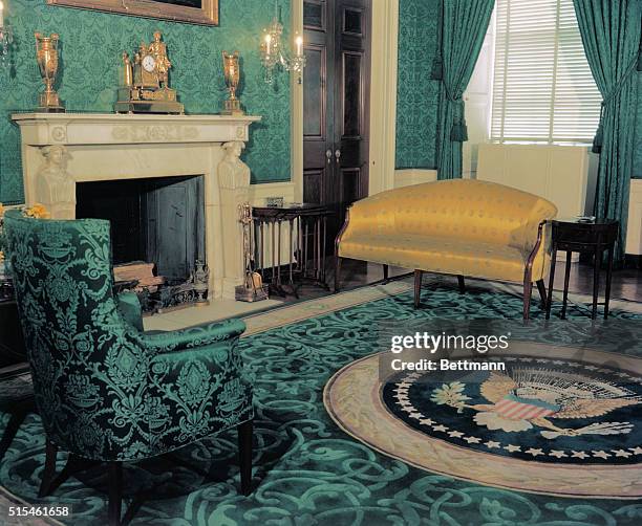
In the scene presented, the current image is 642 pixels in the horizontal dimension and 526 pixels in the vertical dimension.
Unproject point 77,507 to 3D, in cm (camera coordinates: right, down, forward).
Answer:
(-89, 89, 292)

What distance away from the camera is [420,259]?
607 cm

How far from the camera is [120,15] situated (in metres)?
5.54

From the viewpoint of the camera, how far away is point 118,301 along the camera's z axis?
8.53ft

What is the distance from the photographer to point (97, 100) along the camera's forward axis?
17.9ft

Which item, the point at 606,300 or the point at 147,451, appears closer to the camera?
the point at 147,451

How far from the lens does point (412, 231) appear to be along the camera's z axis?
6.61 metres

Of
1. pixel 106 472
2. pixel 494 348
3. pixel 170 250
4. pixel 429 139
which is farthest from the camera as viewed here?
pixel 429 139

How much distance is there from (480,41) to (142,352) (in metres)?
6.71

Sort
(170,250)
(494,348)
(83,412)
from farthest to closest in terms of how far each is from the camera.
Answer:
(170,250) > (494,348) > (83,412)

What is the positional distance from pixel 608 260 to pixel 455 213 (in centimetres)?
124

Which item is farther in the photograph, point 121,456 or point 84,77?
point 84,77

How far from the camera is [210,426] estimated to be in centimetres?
288

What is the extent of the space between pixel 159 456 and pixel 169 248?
3.20 m

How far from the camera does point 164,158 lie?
5816 mm

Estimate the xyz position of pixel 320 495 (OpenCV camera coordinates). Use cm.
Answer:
(0, 87, 302)

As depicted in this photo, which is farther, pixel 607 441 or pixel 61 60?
pixel 61 60

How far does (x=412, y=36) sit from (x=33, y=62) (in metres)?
4.54

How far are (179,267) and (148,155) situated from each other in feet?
3.40

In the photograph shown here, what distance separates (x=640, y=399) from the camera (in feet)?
13.4

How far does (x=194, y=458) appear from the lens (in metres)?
3.34

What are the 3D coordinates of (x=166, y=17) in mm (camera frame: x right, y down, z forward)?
(-1124, -1787, 5824)

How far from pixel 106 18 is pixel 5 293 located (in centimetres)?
234
